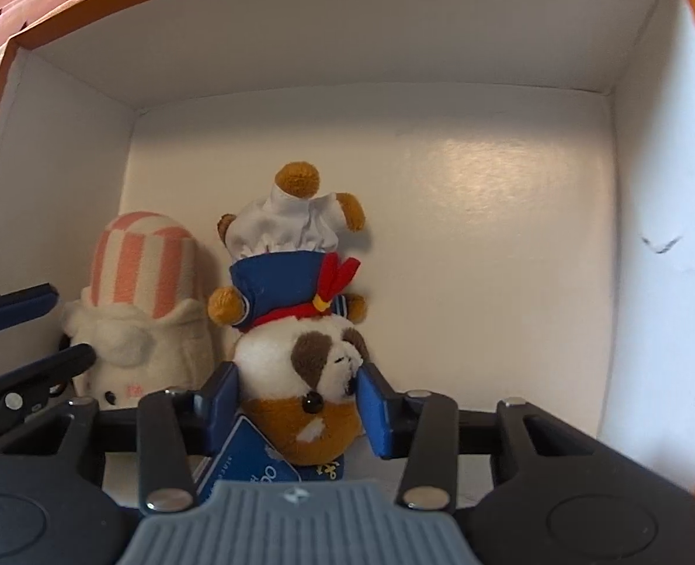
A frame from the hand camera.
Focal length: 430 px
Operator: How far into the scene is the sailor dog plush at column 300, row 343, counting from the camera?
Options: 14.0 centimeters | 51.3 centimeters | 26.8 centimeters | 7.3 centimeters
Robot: 14.0 centimeters
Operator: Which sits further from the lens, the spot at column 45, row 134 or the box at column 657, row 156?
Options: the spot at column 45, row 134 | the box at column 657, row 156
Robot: the spot at column 45, row 134
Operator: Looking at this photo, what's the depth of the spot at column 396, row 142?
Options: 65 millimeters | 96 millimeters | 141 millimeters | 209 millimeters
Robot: 209 millimeters
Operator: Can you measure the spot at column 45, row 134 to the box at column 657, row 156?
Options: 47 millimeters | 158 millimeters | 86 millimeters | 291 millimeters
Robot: 291 millimeters
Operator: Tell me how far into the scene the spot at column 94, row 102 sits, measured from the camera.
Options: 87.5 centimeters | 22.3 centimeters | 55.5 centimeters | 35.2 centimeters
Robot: 22.3 centimeters
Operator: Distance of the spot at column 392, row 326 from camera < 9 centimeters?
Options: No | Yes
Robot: No
